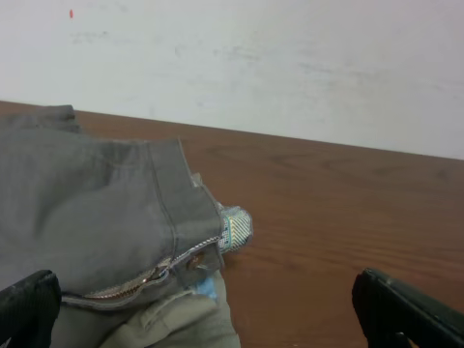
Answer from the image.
If the hand keeps moving straight where it points, how far until the fingertips are level with the grey garment seen at (28, 197)? No need to be exact. About 161 mm
So is the grey garment seen at (28, 197) left of the fingers, or right of them? Left
